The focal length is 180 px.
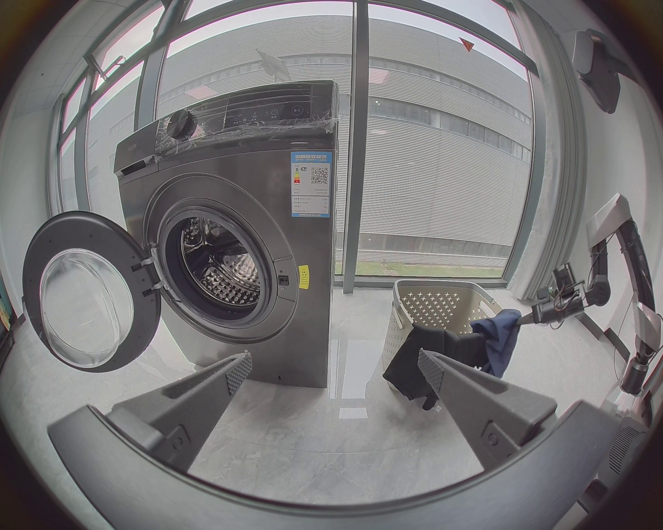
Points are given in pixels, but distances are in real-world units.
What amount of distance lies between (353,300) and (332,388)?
574 mm

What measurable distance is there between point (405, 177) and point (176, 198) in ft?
3.603

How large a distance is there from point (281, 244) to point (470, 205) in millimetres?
1325

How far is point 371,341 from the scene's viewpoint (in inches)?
31.24

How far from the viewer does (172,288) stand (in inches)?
16.10

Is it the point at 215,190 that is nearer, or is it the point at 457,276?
the point at 215,190

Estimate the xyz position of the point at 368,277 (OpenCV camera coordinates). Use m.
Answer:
(0.262, 0.089, 1.242)

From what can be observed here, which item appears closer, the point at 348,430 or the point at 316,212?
the point at 316,212

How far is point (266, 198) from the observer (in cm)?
29.3

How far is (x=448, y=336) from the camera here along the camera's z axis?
1.261 ft

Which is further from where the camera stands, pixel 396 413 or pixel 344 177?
pixel 344 177

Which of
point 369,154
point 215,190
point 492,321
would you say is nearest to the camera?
point 215,190

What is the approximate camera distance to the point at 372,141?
886mm

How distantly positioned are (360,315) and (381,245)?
0.485 m

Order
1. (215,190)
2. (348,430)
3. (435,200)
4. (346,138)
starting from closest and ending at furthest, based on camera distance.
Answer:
(215,190)
(348,430)
(346,138)
(435,200)

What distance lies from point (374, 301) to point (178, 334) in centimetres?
99.5

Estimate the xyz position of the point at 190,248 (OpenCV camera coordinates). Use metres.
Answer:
(-0.528, -0.063, 0.566)

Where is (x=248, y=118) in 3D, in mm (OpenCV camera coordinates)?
(-134, -239, 225)

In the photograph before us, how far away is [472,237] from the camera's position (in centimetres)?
112.8

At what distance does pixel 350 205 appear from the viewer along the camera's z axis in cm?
90.4

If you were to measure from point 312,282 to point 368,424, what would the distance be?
1.699ft

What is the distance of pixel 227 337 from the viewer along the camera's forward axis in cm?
47.2

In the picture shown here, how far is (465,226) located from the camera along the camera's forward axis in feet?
3.598
